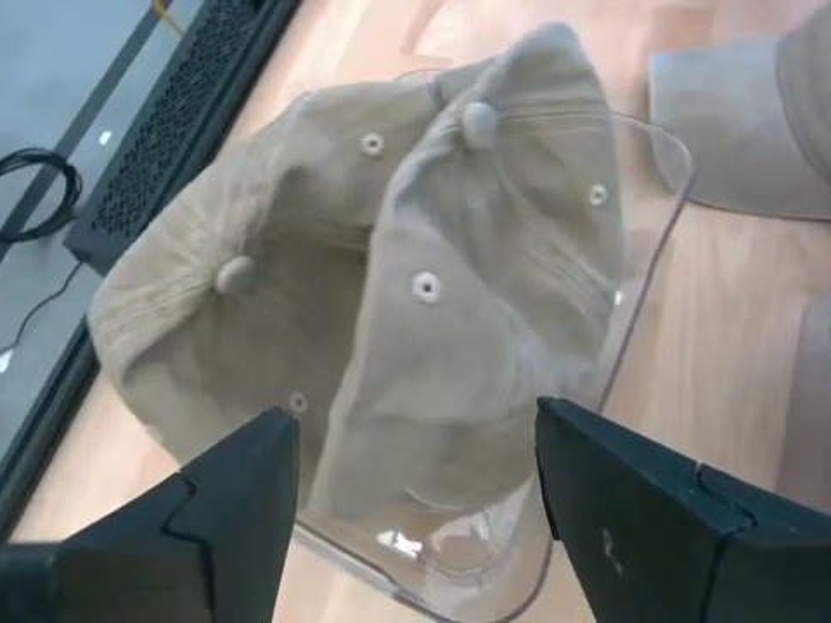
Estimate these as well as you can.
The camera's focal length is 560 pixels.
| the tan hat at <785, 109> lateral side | Right |
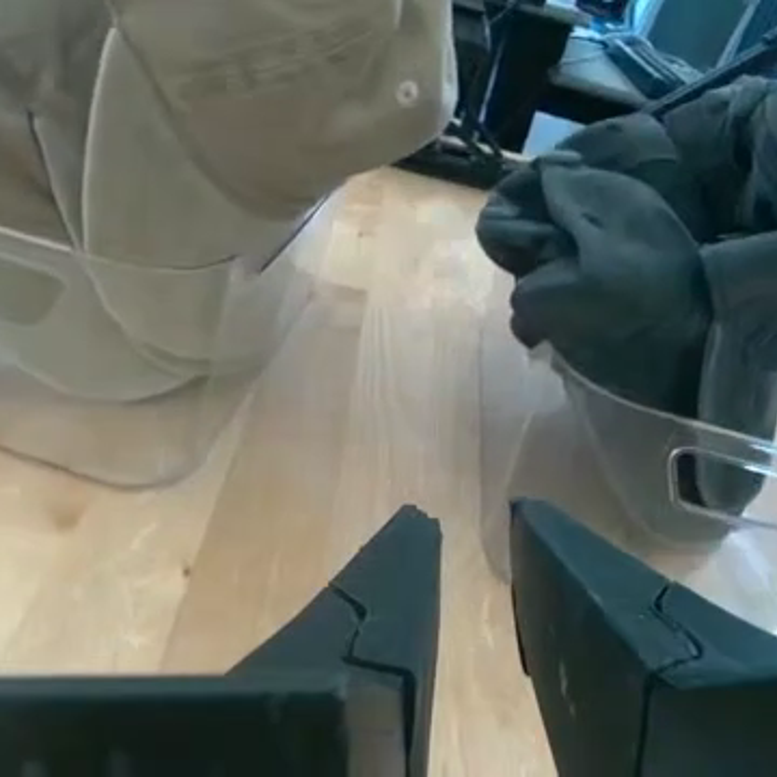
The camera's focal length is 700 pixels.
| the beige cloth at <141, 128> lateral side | Left |
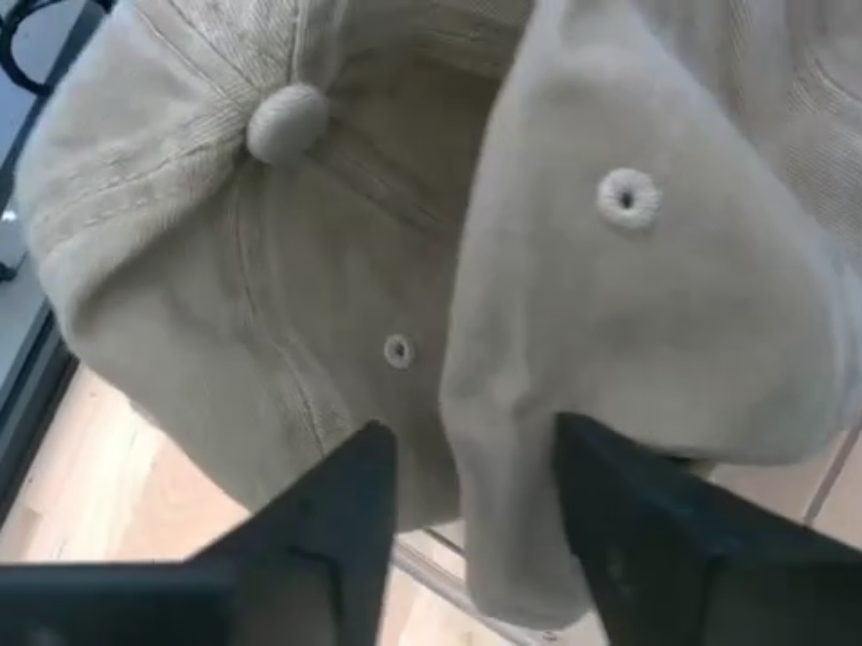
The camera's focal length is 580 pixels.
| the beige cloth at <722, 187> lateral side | Right |
